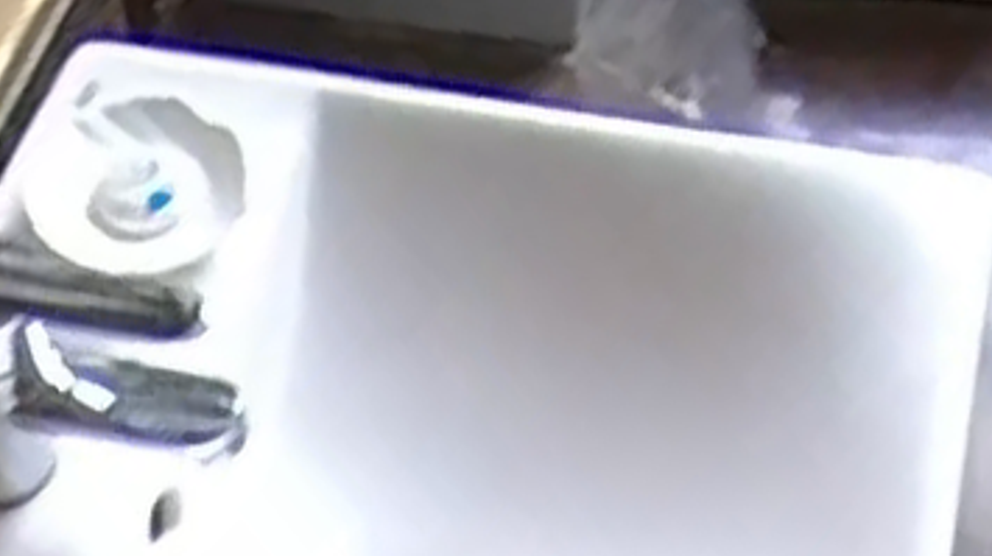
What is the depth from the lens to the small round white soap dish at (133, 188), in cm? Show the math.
Edge pixels: (21, 191), (244, 191)
Actual size parallel to the image plane ~ 9.7 cm
Size in the image = 244 - 21 = 223 px
Focal length ~ 1820 px
Depth = focal length * actual size / size in the image = 1820 * 9.7 / 223 = 79.2 cm
